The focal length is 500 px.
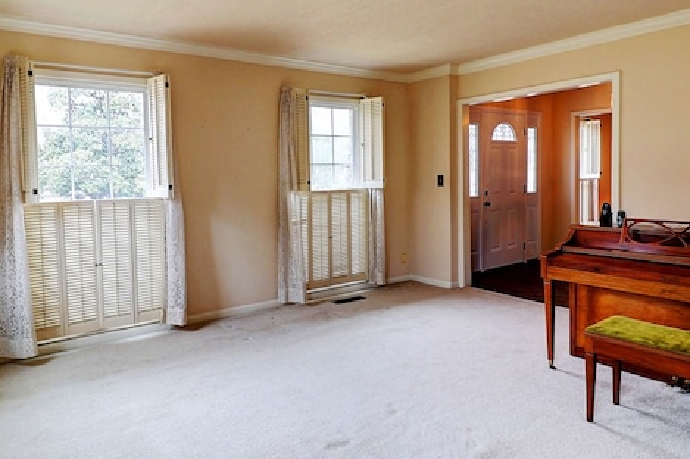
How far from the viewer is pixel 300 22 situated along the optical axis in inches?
149

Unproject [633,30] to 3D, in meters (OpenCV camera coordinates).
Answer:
(2.30, -1.61, 4.16)

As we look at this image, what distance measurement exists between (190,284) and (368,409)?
7.38 ft

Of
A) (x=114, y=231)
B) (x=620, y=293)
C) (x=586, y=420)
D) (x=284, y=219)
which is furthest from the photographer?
(x=284, y=219)

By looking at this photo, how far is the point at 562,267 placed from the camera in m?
3.32

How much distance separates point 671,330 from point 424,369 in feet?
4.60

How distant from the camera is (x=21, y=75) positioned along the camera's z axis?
11.1 feet

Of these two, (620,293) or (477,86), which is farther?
(477,86)

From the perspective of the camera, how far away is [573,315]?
11.7 feet

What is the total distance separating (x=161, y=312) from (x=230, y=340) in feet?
2.38

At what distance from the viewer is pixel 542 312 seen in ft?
15.7

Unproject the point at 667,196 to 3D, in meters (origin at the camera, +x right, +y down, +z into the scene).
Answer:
(2.49, -0.27, 4.11)

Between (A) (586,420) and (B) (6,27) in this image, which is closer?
(A) (586,420)

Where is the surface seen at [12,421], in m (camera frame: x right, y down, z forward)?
(-1.82, 1.05, 2.67)

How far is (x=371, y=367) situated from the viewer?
3.48 metres

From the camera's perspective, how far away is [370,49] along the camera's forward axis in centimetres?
469

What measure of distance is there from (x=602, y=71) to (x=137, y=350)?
14.6 ft

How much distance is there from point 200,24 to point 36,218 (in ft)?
6.29

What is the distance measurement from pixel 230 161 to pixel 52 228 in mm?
1618

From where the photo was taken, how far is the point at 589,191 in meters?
7.31

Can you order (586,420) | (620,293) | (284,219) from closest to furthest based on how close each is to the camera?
(586,420), (620,293), (284,219)

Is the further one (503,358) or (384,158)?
(384,158)

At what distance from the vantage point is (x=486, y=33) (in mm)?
4263
